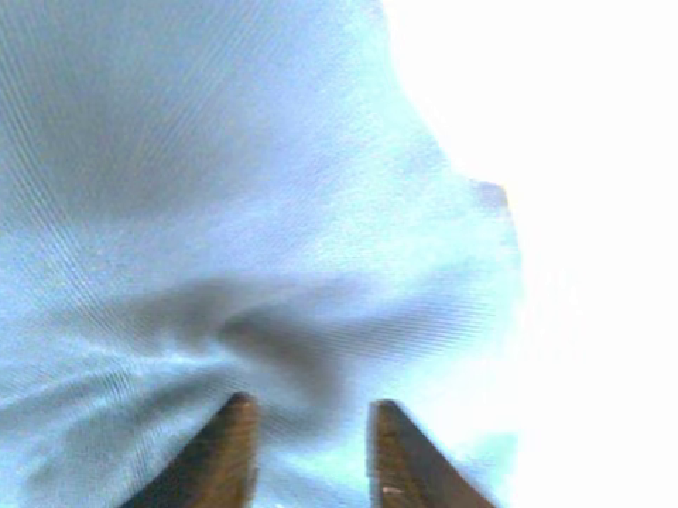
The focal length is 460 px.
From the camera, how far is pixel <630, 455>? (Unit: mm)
It's about 280 millimetres away.
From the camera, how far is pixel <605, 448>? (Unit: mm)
It's about 275 millimetres away.
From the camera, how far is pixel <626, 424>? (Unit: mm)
It's about 277 millimetres away.
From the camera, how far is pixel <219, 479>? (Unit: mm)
It's about 62 millimetres away.
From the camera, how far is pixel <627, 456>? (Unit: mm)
It's about 279 millimetres away.
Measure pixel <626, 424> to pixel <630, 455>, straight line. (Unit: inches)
About 0.8 inches.
